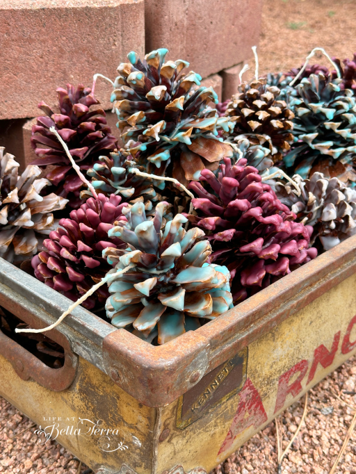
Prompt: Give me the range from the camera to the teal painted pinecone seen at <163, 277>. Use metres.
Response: 0.406 metres.

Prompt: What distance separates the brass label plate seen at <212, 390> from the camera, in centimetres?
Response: 42.2 centimetres.

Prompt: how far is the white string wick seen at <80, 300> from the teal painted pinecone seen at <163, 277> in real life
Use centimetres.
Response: 5.0 centimetres.

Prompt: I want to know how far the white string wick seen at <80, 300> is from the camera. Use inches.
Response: 15.3 inches.

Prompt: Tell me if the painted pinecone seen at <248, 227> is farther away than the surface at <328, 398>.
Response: No.

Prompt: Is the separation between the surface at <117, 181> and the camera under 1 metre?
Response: Yes.

